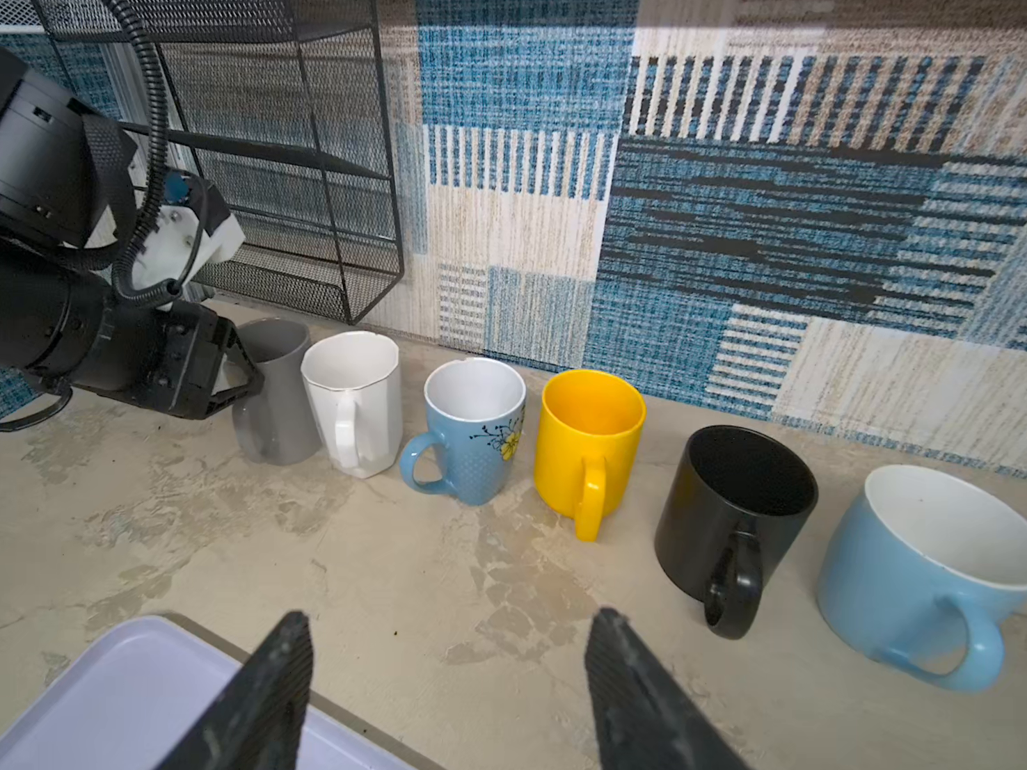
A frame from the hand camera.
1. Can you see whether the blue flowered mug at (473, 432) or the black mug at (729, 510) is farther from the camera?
the blue flowered mug
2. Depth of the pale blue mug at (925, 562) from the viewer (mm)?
258 millimetres
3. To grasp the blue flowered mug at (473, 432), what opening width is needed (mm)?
77 millimetres
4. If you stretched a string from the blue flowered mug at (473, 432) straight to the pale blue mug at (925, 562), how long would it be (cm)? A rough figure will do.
27 centimetres
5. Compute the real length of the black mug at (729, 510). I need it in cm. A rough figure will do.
12 centimetres
